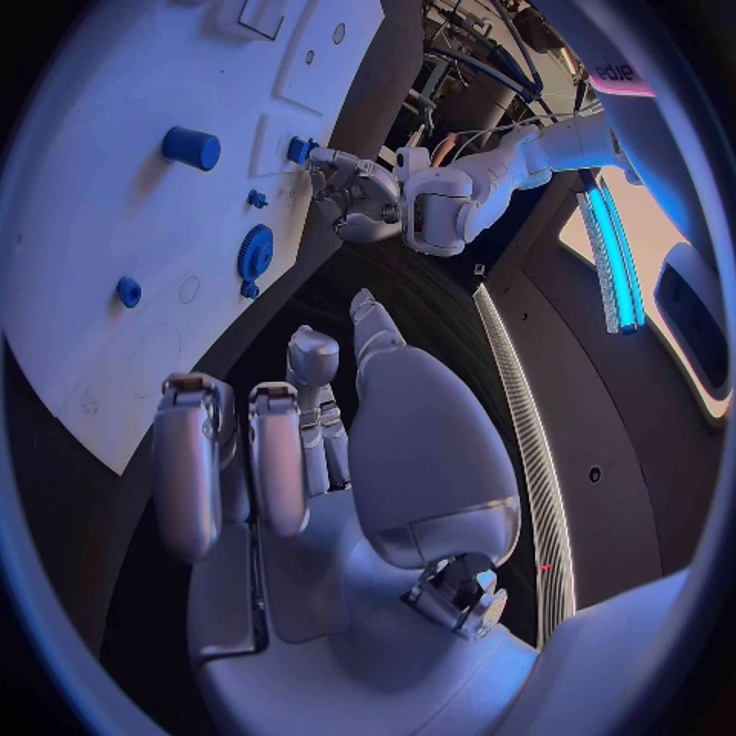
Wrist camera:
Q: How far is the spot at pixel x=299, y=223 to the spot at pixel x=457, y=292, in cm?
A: 276.4 cm
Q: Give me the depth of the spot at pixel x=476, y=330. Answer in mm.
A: 2249 mm
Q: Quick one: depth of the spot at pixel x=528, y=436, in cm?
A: 144.5 cm
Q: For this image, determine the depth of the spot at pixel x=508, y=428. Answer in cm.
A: 150.3 cm
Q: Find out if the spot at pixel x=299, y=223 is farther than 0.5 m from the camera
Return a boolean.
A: false
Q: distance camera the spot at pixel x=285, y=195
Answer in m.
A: 0.243 m
